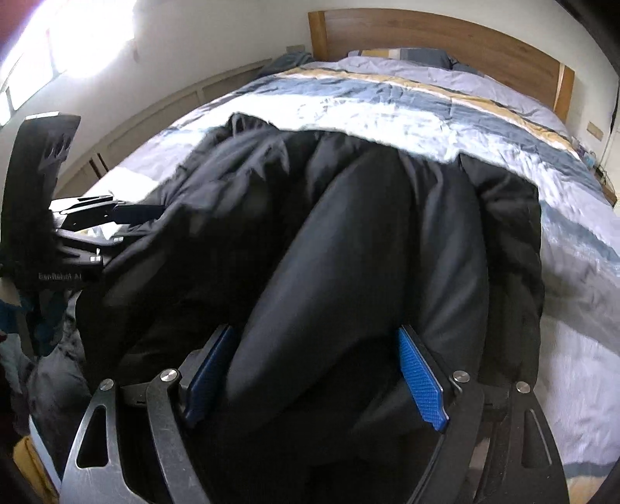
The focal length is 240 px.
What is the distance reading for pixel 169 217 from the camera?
11.3 centimetres

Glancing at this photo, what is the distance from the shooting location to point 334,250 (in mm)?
106

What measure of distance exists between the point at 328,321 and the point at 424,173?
0.409 ft

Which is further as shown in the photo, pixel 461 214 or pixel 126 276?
pixel 461 214

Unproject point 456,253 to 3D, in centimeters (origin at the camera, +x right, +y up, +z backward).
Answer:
(8.0, 0.6, -11.9)

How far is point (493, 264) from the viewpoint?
0.492 ft

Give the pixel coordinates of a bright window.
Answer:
(78,47)

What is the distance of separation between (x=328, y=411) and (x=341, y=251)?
0.071 m

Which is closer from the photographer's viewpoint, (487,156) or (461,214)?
(461,214)

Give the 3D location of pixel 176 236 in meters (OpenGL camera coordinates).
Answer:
(-0.075, 0.015, -0.113)

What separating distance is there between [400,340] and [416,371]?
0.022 metres

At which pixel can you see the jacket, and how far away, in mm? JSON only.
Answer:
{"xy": [349, 252], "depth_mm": 106}

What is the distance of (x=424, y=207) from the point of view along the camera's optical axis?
0.444ft

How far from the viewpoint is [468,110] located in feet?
2.002

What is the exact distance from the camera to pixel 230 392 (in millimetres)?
76

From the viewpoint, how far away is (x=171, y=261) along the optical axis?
11.2 centimetres

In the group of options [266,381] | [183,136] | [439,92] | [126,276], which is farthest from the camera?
[439,92]

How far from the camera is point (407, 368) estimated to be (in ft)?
0.294

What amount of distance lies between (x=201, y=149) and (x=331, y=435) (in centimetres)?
35.1
